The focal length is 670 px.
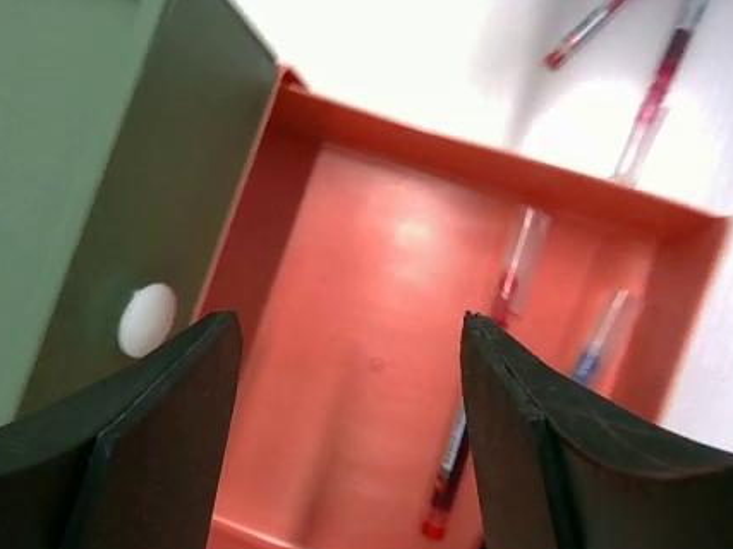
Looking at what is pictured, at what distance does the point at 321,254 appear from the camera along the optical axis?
295mm

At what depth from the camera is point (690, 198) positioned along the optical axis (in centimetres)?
33.4

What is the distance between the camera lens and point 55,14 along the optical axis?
6.63 inches

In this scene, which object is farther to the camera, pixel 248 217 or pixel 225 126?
pixel 248 217

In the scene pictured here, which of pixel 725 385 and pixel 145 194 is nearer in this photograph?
pixel 145 194

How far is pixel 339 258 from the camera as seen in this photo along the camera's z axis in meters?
0.295

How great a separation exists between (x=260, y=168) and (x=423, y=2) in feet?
0.508

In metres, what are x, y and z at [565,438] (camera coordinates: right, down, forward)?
(0.023, 0.019, 0.078)

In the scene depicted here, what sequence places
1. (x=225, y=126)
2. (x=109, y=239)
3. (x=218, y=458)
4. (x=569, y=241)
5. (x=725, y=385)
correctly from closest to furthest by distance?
1. (x=218, y=458)
2. (x=109, y=239)
3. (x=225, y=126)
4. (x=569, y=241)
5. (x=725, y=385)

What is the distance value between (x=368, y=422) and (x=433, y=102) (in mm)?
181

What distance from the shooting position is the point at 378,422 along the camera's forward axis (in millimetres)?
289

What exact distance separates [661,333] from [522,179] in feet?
0.250

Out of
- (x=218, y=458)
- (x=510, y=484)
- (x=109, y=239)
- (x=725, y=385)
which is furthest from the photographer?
(x=725, y=385)

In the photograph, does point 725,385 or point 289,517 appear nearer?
point 289,517

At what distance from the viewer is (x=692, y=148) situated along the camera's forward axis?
0.335 metres

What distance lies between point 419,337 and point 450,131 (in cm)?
13.2

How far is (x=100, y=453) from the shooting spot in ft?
0.261

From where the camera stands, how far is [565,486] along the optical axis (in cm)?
7.1

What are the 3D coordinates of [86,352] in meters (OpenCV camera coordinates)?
(-0.073, 0.020, 0.178)

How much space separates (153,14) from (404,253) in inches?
6.16

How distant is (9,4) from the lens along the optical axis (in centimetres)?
17.2

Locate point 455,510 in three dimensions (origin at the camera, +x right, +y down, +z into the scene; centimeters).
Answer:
(3.7, 9.8, 28.2)

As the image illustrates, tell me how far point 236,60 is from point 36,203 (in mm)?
72
